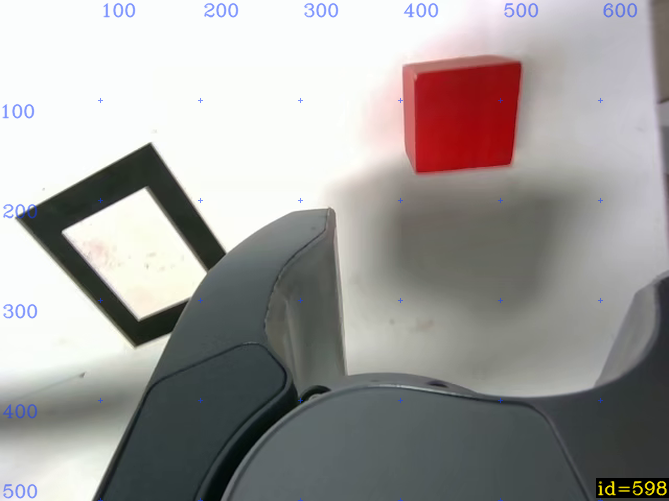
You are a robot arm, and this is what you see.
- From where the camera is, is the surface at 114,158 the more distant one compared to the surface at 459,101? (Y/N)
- Y
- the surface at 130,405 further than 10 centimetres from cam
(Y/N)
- Y
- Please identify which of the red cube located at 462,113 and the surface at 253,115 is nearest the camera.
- the red cube located at 462,113
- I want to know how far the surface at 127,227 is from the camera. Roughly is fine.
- 23 centimetres
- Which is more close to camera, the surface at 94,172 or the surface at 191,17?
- the surface at 191,17
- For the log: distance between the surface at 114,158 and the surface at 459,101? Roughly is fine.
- 17 centimetres
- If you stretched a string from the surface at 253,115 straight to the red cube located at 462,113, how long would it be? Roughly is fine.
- 10 centimetres
